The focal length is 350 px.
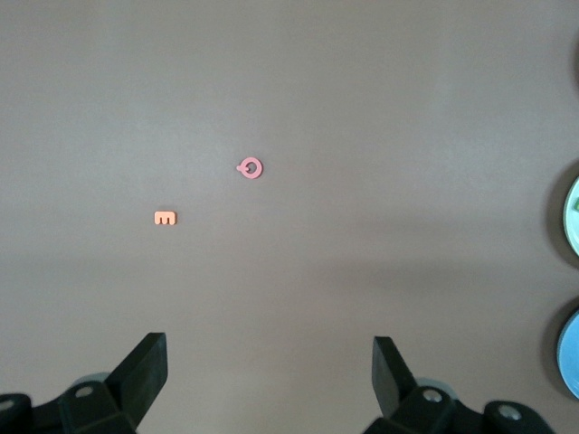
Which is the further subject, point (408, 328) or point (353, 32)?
point (408, 328)

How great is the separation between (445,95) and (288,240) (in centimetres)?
33.5

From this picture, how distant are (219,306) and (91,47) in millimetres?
455

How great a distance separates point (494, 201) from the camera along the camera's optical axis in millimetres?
556

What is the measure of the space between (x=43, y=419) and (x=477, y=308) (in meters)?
0.61

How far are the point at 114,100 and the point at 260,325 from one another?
0.43 meters

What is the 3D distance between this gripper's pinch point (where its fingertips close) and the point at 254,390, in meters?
0.49

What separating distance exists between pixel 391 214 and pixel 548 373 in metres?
0.38

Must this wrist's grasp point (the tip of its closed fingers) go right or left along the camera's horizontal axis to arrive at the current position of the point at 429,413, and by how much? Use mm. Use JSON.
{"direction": "right", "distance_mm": 48}

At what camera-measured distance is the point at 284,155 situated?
0.55 m

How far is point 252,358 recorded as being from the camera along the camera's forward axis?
586 mm

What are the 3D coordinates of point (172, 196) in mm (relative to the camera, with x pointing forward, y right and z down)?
(561, -192, -39)

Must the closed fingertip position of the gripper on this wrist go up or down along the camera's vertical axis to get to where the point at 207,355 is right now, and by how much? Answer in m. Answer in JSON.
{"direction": "down", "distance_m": 0.165}

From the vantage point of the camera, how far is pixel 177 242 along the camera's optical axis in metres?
0.57

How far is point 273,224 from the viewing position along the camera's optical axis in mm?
564

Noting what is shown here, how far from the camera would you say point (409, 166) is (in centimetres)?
55.3

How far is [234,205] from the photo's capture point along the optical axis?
0.56 meters

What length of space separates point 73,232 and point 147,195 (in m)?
0.14

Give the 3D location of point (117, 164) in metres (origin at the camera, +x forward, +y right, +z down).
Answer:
(0.557, -0.280, -0.091)

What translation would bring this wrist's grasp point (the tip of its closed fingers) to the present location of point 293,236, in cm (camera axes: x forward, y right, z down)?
(40.1, 1.2, -3.7)

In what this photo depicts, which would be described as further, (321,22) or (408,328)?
(408,328)

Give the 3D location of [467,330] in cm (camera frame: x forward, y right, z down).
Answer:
(57.7, 29.0, 18.2)

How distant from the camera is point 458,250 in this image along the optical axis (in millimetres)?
564

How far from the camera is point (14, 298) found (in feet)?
1.91

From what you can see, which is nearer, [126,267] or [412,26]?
[412,26]
